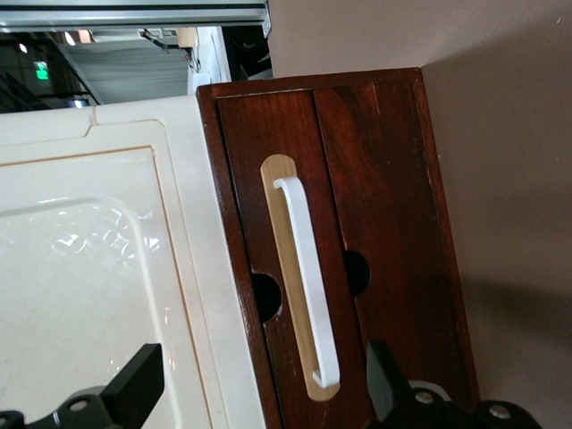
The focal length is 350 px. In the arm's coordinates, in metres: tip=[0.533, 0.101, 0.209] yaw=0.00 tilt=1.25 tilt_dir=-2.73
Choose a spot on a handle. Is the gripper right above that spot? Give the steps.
Handle: at (308, 286)
Where the gripper would land: (564, 239)
Offset right in the picture ~ -0.063 m
Offset up in the picture ~ -0.044 m
Picture right, in the arm's axes = (cos(yaw), sin(yaw)) = (cos(0.00), sin(0.00)) = (1.000, 0.000)
Picture up, in the arm's axes = (-sin(yaw), cos(yaw)) = (0.000, 1.000)
Move = offset right * picture right + offset up * picture up = -0.063 * (1.000, 0.000) + (-0.044) * (0.000, 1.000) = (-0.063, -0.044) m
New position = tip + move = (0.533, 0.101) + (-0.063, -0.044) = (0.470, 0.057) m
Distance to move = sqrt((-0.063)**2 + (-0.044)**2) = 0.077 m
Lined up (within 0.02 m)? 0.077 >= 0.02, so no
